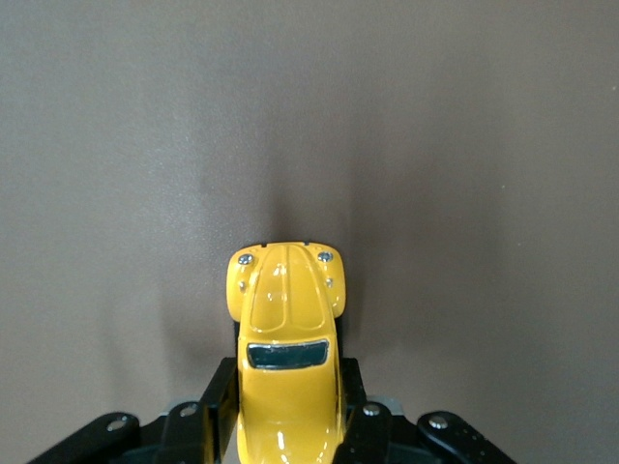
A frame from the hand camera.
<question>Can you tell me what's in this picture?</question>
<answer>A shiny yellow toy car sits between two black gripper fingers above a plain grey surface.</answer>
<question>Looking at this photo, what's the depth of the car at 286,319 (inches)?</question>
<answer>About 5.2 inches</answer>
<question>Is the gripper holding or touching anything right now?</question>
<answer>Yes, it appears to be holding a yellow toy car between its fingers.</answer>
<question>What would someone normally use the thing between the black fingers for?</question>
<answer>It is normally used for play or for display in a collection.</answer>
